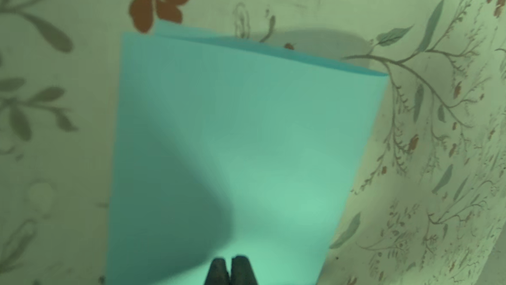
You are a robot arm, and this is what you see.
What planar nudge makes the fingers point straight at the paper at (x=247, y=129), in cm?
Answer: right 0.5 and up 4.1
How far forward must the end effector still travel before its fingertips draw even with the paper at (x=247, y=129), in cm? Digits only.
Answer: 1.7
